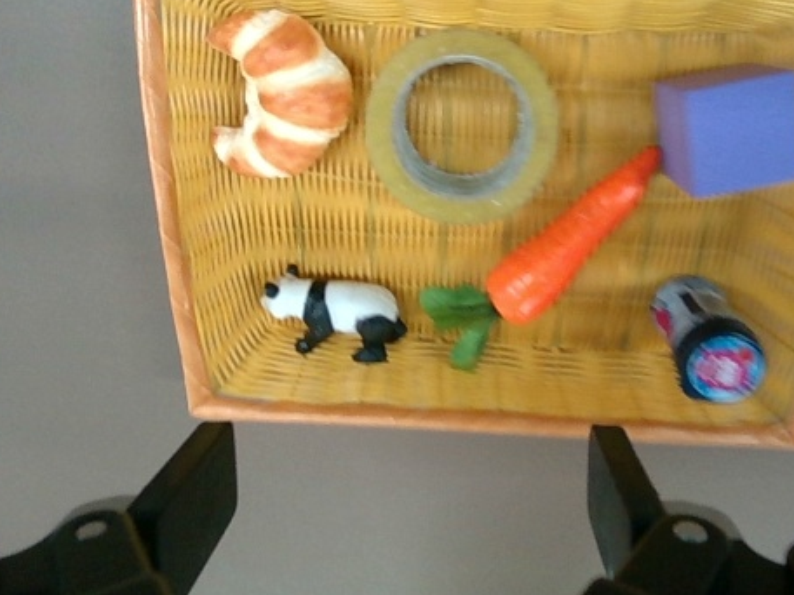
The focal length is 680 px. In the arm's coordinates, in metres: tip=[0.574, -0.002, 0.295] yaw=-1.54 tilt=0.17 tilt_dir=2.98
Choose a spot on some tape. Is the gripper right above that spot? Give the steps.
Tape: pixel (441, 195)
Spot straight below the gripper: (448, 219)
Gap right in the picture ≈ -0.004 m
Gap up in the picture ≈ 0.014 m
Picture right, in the arm's axes = (cos(yaw), sin(yaw)) = (cos(-1.54), sin(-1.54)) = (0.031, -1.000)
Picture up, in the arm's axes = (-sin(yaw), cos(yaw)) = (1.000, 0.031)
Move = gap right * picture right + gap up * picture up = -0.004 * (0.031, -1.000) + 0.014 * (1.000, 0.031) = (0.014, 0.004) m
Target = tip + move = (0.574, -0.002) + (0.014, 0.004) = (0.588, 0.002) m
Distance to move = sqrt(0.014^2 + 0.004^2) = 0.015 m
Lined up (within 0.02 m)? 0.015 < 0.02, so yes
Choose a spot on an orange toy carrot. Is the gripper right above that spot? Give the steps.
Orange toy carrot: pixel (538, 270)
Spot straight below the gripper: (448, 219)
Gap right in the picture ≈ 0.055 m
Gap up in the picture ≈ -0.036 m
Picture right, in the arm's axes = (cos(yaw), sin(yaw)) = (cos(-1.54), sin(-1.54)) = (0.031, -1.000)
Picture up, in the arm's axes = (-sin(yaw), cos(yaw)) = (1.000, 0.031)
Move = gap right * picture right + gap up * picture up = 0.055 * (0.031, -1.000) + (-0.036) * (1.000, 0.031) = (-0.034, -0.056) m
Target = tip + move = (0.574, -0.002) + (-0.034, -0.056) = (0.540, -0.058) m
Distance to move = sqrt((-0.034)^2 + (-0.056)^2) = 0.066 m
Lined up (within 0.02 m)? 0.066 >= 0.02, so no
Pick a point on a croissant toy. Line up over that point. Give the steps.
Croissant toy: pixel (298, 86)
Spot straight below the gripper: (448, 219)
Gap right in the picture ≈ -0.082 m
Gap up in the picture ≈ 0.079 m
Picture right, in the arm's axes = (cos(yaw), sin(yaw)) = (cos(-1.54), sin(-1.54)) = (0.031, -1.000)
Picture up, in the arm's axes = (-sin(yaw), cos(yaw)) = (1.000, 0.031)
Move = gap right * picture right + gap up * picture up = -0.082 * (0.031, -1.000) + 0.079 * (1.000, 0.031) = (0.076, 0.084) m
Target = tip + move = (0.574, -0.002) + (0.076, 0.084) = (0.650, 0.082) m
Distance to move = sqrt(0.076^2 + 0.084^2) = 0.113 m
Lined up before moving (within 0.02 m)? 0.113 >= 0.02, so no
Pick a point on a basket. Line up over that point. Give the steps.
Basket: pixel (612, 26)
Spot straight below the gripper: (448, 219)
Gap right in the picture ≈ 0.099 m
Gap up in the picture ≈ 0.108 m
Picture right, in the arm's axes = (cos(yaw), sin(yaw)) = (cos(-1.54), sin(-1.54)) = (0.031, -1.000)
Picture up, in the arm's axes = (-sin(yaw), cos(yaw)) = (1.000, 0.031)
Move = gap right * picture right + gap up * picture up = 0.099 * (0.031, -1.000) + 0.108 * (1.000, 0.031) = (0.111, -0.096) m
Target = tip + move = (0.574, -0.002) + (0.111, -0.096) = (0.685, -0.098) m
Distance to move = sqrt(0.111^2 + (-0.096)^2) = 0.147 m
Lined up before moving (within 0.02 m)? 0.147 >= 0.02, so no
